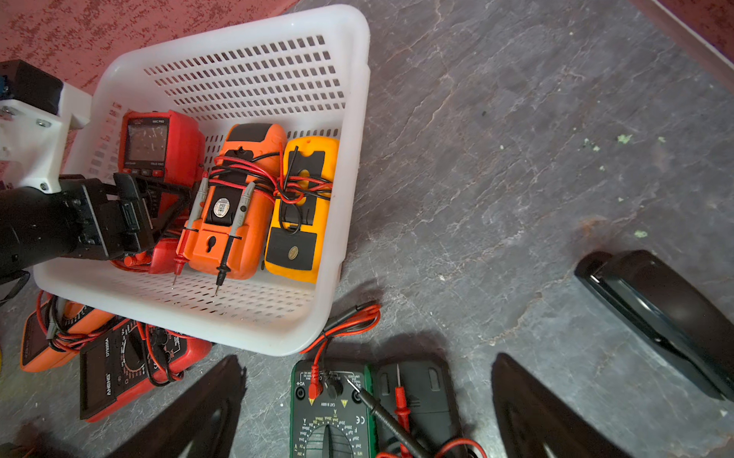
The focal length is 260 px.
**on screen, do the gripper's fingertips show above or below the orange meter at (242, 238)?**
below

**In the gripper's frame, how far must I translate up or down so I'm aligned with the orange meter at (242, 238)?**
down by 0.037 m

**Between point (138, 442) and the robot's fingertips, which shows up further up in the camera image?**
the robot's fingertips

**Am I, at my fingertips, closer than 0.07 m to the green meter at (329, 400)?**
no

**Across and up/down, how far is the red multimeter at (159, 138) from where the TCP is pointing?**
left by 0.229 m, up by 0.040 m

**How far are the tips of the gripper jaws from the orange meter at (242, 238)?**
0.203 m

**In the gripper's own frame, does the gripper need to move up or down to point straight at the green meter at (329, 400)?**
down

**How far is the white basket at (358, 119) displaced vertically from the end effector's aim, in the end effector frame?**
up by 0.068 m

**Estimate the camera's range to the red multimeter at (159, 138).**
0.286 m

